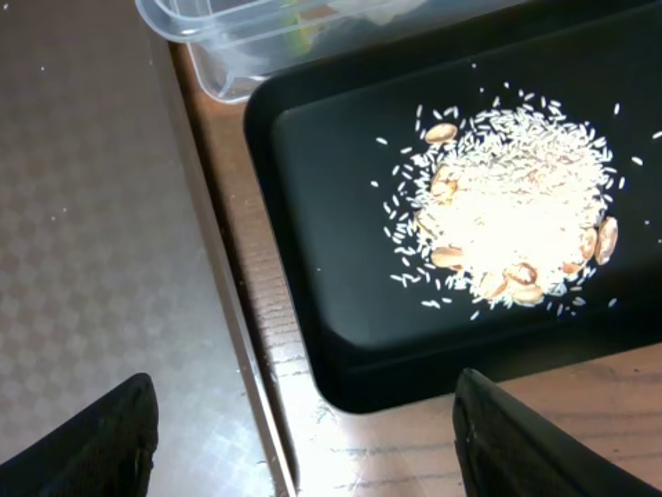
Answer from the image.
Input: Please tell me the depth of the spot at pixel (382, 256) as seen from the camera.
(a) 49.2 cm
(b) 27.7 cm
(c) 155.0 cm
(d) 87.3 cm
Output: b
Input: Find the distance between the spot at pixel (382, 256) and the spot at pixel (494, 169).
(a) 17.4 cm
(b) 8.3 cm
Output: b
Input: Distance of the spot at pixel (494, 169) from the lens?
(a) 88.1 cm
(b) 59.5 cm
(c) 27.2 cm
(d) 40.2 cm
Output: c
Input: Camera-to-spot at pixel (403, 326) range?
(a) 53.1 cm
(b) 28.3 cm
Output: b
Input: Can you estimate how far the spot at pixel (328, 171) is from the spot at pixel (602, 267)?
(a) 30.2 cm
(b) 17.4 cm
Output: b
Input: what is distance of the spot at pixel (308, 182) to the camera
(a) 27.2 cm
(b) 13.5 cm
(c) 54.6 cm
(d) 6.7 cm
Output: a
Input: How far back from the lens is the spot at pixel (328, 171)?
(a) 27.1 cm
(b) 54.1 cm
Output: a
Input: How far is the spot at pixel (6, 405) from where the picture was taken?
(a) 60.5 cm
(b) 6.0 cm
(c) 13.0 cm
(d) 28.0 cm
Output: d
